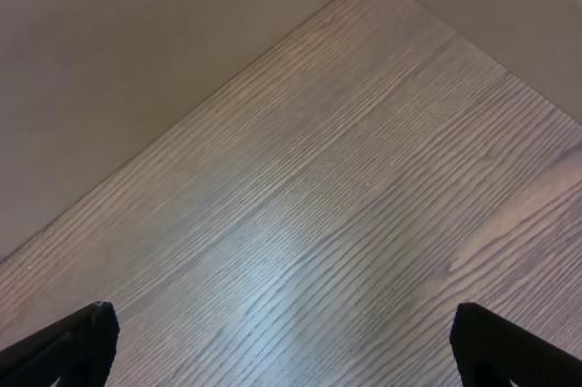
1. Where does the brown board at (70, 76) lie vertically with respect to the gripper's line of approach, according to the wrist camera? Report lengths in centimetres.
up: 3.5
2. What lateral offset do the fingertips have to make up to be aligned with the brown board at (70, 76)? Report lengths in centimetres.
left: 19.9
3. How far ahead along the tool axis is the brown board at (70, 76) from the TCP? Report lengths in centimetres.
27.5
